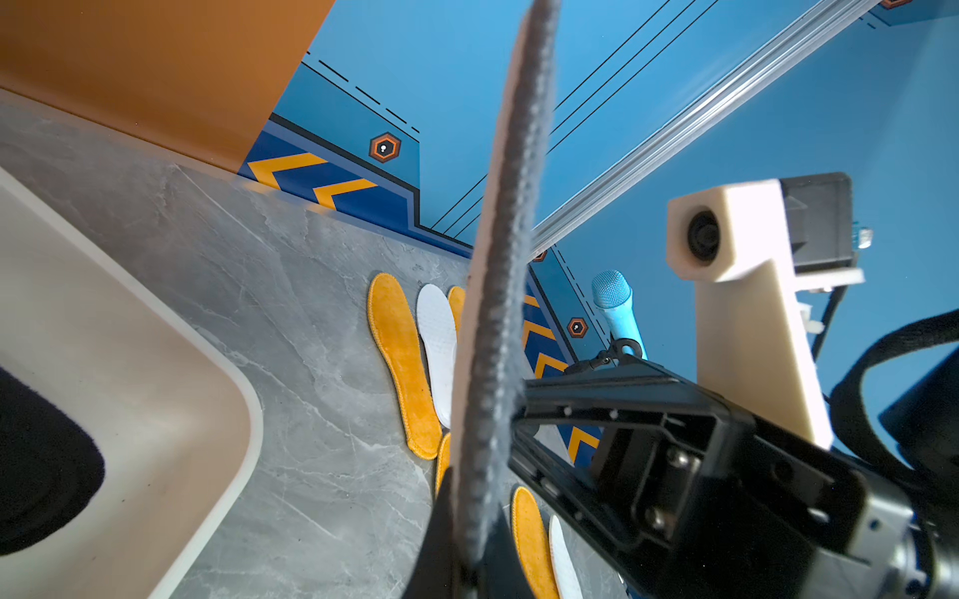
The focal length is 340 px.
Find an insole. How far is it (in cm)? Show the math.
Location: (387, 308)
Edges: (376, 276), (434, 457)
Apparent size = √((434 − 376)² + (457 − 276)²) = 190 px
True size ≈ 23.4 cm
Distance from the camera = focal length × true size ÷ apparent size = 340 × 23.4 ÷ 190 = 41.9 cm
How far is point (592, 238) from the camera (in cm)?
75.1
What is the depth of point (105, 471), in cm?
19.2
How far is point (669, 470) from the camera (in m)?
0.115
